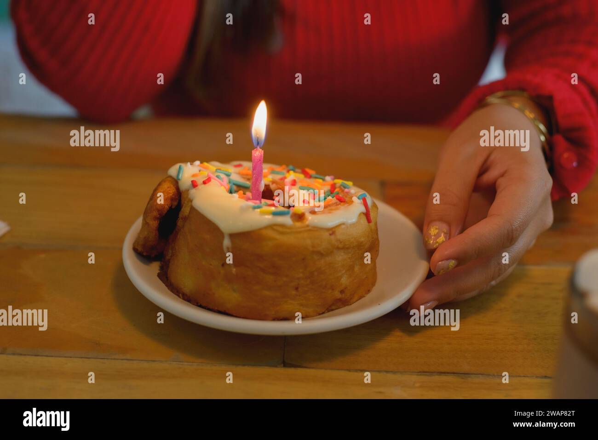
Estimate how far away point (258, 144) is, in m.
0.44
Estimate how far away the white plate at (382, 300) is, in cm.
43.6
